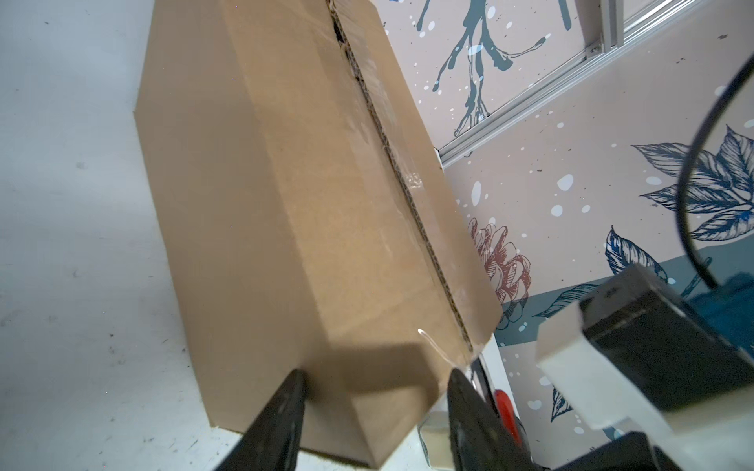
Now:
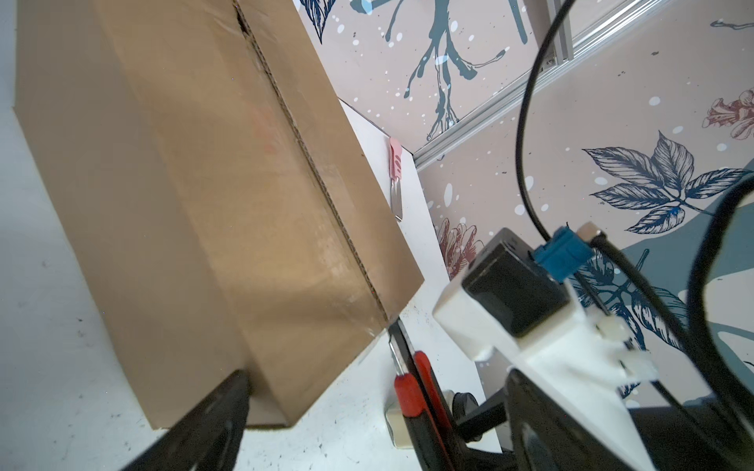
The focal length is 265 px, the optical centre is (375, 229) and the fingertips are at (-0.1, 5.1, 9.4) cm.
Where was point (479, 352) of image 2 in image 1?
[603, 421]
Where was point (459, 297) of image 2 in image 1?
[578, 349]
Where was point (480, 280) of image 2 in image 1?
[614, 333]
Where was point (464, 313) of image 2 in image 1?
[585, 369]
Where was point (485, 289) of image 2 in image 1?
[622, 345]
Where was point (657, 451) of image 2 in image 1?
out of view
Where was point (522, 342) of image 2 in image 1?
[676, 422]
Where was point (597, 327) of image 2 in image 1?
out of view
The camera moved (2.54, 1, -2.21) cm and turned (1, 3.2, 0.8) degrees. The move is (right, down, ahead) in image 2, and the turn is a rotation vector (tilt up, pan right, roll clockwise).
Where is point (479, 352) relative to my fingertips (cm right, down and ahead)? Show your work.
Same point in image 1: (603, 421)
Lens distortion: small
With the camera's turn undone = (603, 421) rotated by (-1, -3.2, -0.8) degrees = (584, 416)
Parallax in x = 584 − 479 = 105 px
Pixels from centre = 584 − 375 = 209 px
Depth = (focal length × move right − pixels from centre × move ahead) / parallax = (265 × 2.54 − 209 × (-2.21)) / 105 = (673.1 − (-461.89)) / 105 = 1134.99 / 105 = 10.8 cm
Right of the camera ≈ 4.3 cm
Down from the camera ≈ 4.7 cm
Offset = (right, down, depth) − fingertips = (4.3, 4.7, 10.8) − (-0.1, 5.1, 9.4) = (4.4, -0.4, 1.4) cm
If I closed now, would that point be between the fingertips? maybe
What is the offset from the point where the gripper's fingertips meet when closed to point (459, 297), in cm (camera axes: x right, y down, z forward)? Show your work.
Same point in image 1: (578, 349)
Lens distortion: small
With the camera's turn undone = (578, 349) rotated by (-1, -3.2, -0.8) degrees = (559, 347)
Parallax in x = 559 − 459 = 100 px
Pixels from centre = 559 − 375 = 184 px
Depth = (focal length × move right − pixels from centre × move ahead) / parallax = (265 × 2.54 − 184 × (-2.21)) / 100 = (673.1 − (-406.64)) / 100 = 1079.74 / 100 = 10.8 cm
Right of the camera ≈ 3.4 cm
Down from the camera ≈ 2.6 cm
Offset = (right, down, depth) − fingertips = (3.4, 2.6, 10.8) − (-0.1, 5.1, 9.4) = (3.5, -2.5, 1.4) cm
If I closed now, would that point be between the fingertips? no
